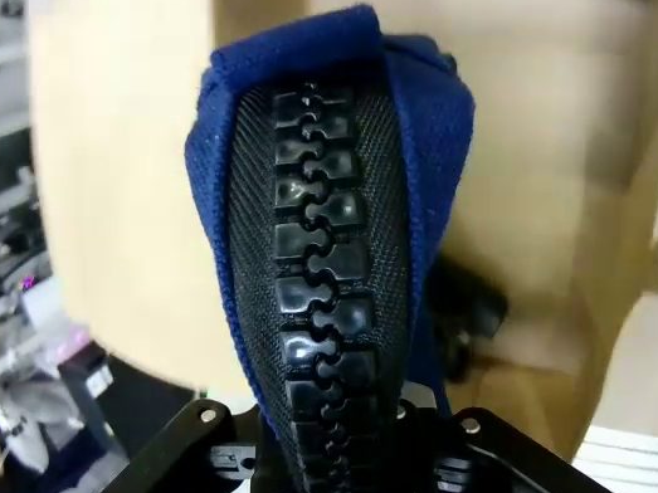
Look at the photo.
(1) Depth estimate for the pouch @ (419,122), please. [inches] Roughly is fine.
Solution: Its depth is about 3 inches.
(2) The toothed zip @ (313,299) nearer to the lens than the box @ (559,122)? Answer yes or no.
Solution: Yes.
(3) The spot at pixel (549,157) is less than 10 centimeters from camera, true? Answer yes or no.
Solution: No.
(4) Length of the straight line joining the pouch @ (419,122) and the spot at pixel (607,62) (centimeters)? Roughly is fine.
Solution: Roughly 18 centimeters in a straight line.
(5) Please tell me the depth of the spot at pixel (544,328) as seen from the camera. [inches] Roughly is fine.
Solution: 10 inches or so.
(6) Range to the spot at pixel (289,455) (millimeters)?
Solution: I'd say 73 millimeters.
